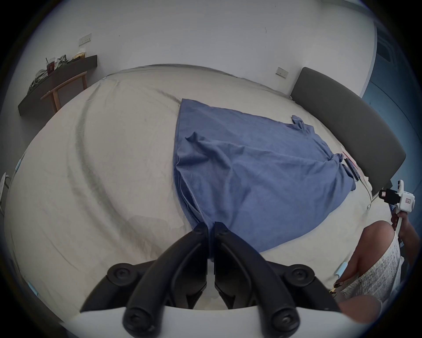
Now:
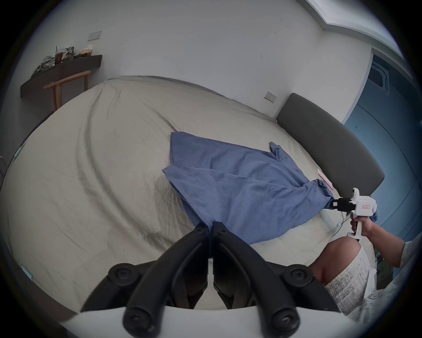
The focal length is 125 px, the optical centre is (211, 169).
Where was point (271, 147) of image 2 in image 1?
[294, 120]
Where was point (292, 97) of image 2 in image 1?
[304, 72]
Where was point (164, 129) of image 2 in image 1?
[171, 105]
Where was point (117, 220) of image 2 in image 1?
[109, 226]
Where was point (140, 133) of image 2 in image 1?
[141, 113]
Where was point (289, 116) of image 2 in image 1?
[304, 91]
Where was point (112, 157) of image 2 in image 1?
[106, 144]
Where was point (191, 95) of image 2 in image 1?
[198, 75]
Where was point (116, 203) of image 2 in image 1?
[107, 202]
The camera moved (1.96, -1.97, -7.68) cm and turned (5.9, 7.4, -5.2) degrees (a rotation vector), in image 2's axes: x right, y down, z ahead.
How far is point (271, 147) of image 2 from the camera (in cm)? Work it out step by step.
Same point in image 1: (294, 120)
Lens distortion: too large to triangulate
Depth by eye ~ 61.0 cm
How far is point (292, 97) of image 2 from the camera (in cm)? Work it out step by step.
Same point in image 1: (304, 72)
Lens distortion: too large to triangulate
Depth by eye ~ 122.0 cm
